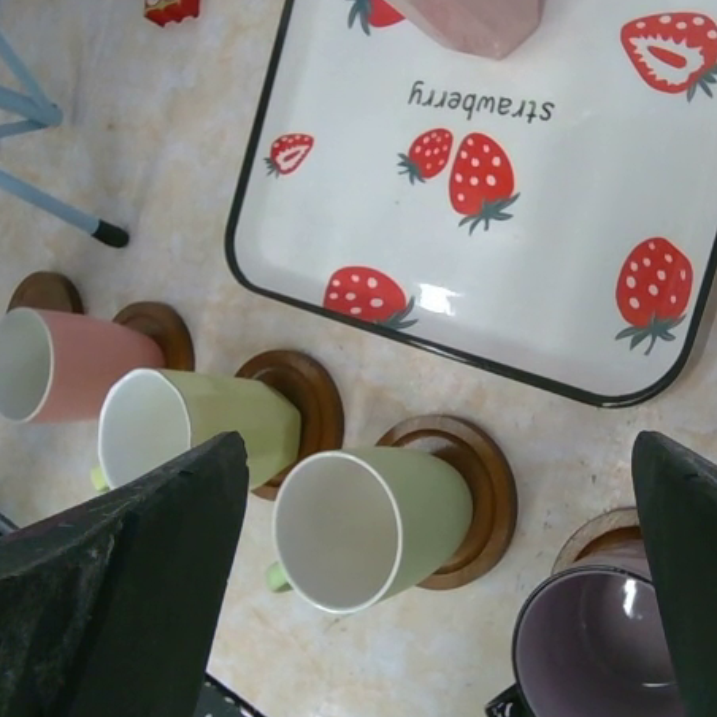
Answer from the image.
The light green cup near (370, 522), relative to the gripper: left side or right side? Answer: Going by the photo, left.
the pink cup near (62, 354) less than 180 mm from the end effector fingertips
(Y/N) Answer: N.
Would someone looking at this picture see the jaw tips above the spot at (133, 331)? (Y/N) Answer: N.
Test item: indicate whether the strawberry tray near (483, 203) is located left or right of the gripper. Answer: Right, I think.
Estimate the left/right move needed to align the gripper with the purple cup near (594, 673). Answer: Just about 76 mm to the right.
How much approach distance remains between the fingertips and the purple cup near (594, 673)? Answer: Estimated 23 mm.
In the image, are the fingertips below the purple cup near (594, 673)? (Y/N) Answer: N.
